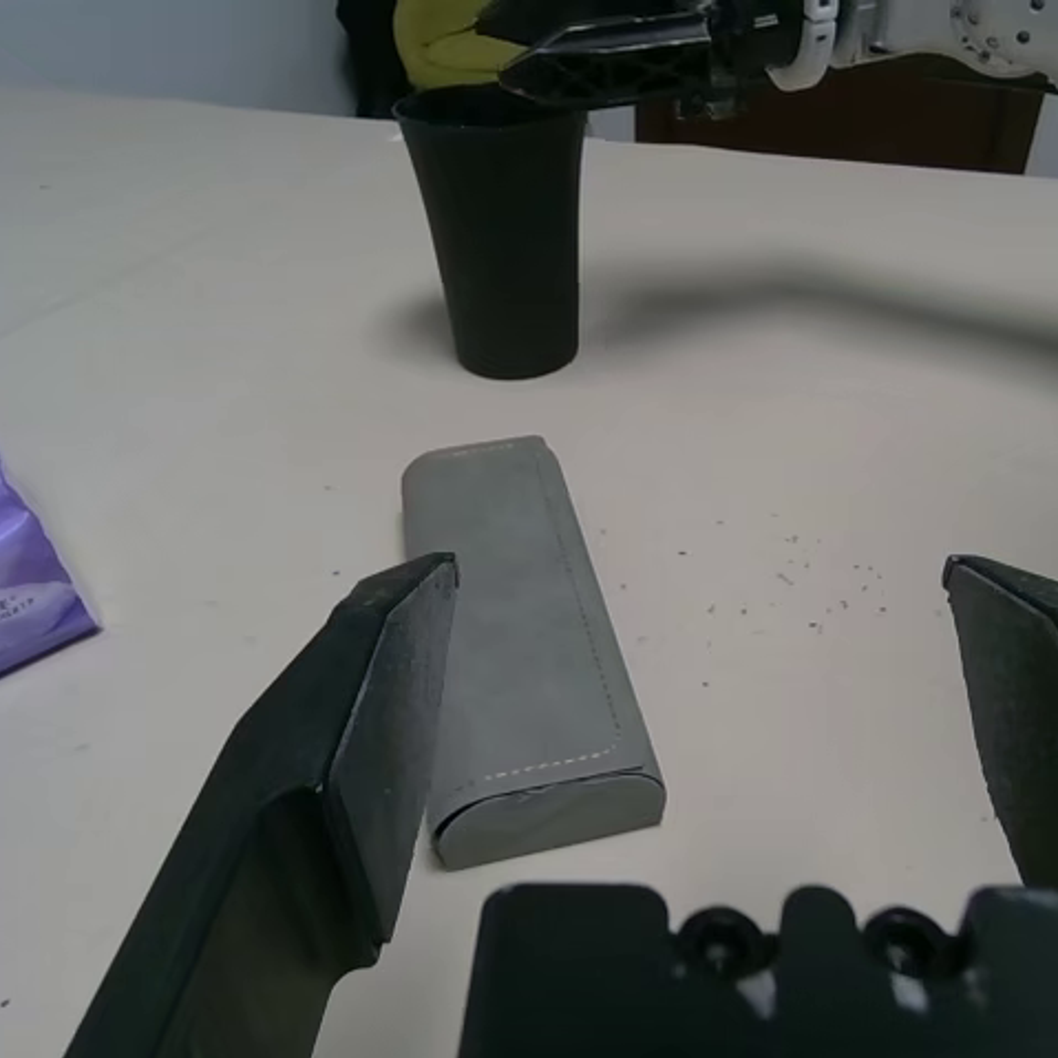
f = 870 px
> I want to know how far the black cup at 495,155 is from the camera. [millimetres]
Looks like 338 mm.
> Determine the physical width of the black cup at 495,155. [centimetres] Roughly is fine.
6 cm
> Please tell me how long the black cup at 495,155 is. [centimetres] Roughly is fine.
Looks like 13 cm.
